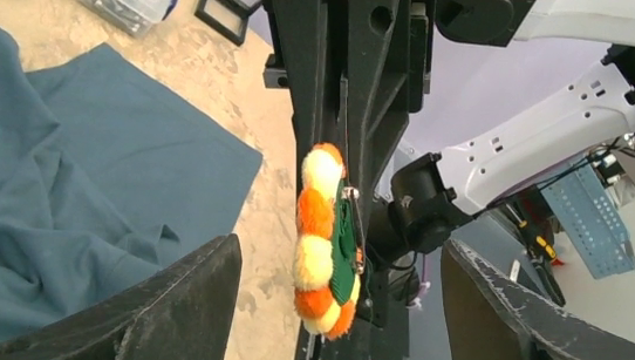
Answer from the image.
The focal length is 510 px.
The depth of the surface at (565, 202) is 1033 millimeters.
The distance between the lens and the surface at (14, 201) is 353 millimeters.
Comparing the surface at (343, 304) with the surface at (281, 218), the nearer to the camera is the surface at (343, 304).
